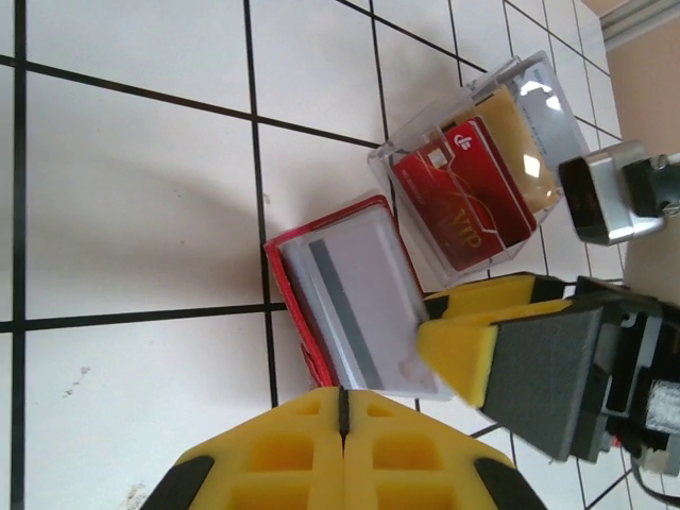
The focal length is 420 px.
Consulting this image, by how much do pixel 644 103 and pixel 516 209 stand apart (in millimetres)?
546

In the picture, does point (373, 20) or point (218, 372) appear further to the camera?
point (373, 20)

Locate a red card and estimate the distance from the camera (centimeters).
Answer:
[468,197], 26.7 centimeters

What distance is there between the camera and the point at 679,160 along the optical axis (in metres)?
0.165

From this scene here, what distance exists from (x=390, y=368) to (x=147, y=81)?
17.2cm

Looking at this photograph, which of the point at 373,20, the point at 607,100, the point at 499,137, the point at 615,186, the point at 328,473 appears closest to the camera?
the point at 328,473

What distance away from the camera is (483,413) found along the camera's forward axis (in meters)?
0.162

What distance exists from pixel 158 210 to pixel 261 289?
0.060m

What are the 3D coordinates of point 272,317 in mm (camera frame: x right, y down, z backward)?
(-33, 30, -210)

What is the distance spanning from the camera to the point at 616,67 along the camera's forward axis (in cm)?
66.4

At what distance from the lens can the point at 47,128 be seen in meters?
0.163

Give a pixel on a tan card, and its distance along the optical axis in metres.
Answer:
(515, 138), 0.275 metres

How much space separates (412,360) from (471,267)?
0.118 meters

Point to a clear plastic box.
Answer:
(542, 96)

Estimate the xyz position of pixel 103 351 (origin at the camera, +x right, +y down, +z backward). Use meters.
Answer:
(-0.091, 0.036, -0.162)

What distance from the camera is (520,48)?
441mm

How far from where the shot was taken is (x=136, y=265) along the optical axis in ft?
0.573

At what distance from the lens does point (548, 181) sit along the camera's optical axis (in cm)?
29.0

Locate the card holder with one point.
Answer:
(287,276)

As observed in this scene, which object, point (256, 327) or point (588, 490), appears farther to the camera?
point (588, 490)

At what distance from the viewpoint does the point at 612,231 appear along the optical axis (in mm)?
177
